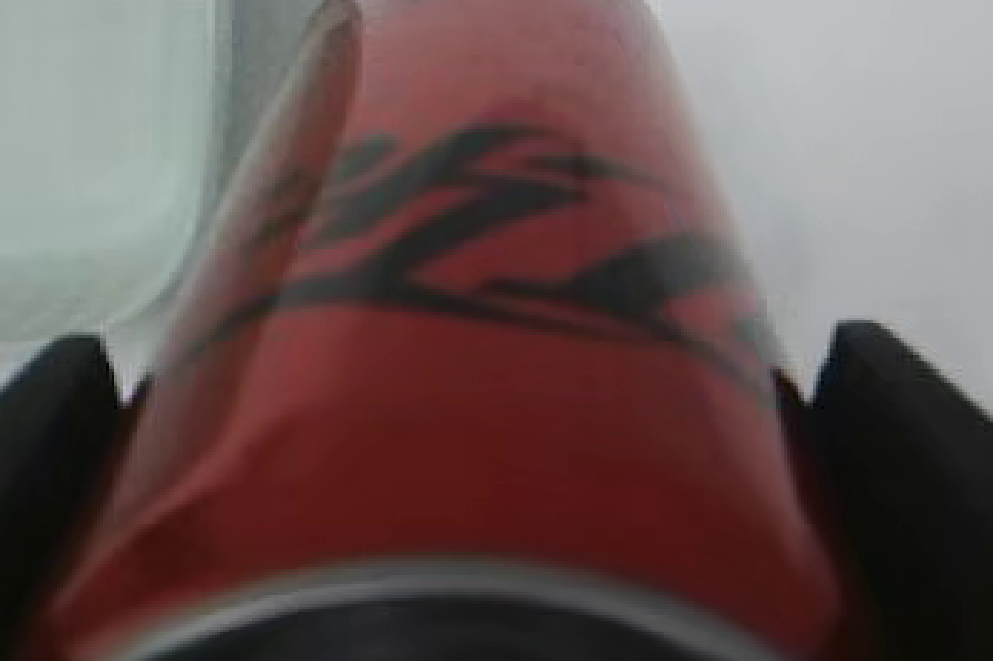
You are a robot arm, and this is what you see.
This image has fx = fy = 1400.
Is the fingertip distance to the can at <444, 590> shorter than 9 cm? Yep
